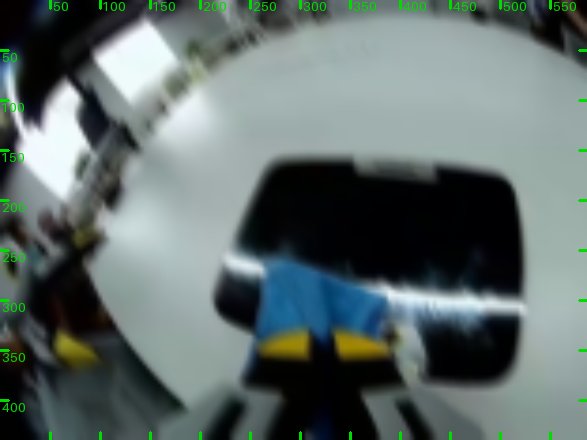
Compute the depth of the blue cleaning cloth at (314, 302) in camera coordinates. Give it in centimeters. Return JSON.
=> {"result_cm": 11.1}
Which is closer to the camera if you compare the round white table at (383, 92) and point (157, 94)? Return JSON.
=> {"result": "round white table at (383, 92)"}
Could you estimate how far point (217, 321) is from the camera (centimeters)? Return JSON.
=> {"result_cm": 16.8}
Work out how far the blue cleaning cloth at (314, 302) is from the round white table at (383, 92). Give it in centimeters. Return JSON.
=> {"result_cm": 26.7}
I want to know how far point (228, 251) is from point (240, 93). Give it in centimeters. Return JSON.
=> {"result_cm": 38.7}
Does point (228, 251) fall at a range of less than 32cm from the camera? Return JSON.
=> {"result": true}
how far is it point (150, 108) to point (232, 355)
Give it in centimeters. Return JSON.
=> {"result_cm": 523.0}
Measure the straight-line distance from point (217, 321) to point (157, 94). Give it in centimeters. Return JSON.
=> {"result_cm": 527.4}
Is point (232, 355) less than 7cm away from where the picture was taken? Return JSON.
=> {"result": false}
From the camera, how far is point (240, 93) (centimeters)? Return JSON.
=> {"result_cm": 42.4}
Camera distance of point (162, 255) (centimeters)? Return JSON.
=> {"result_cm": 24.6}
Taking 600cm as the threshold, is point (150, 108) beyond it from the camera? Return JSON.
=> {"result": false}
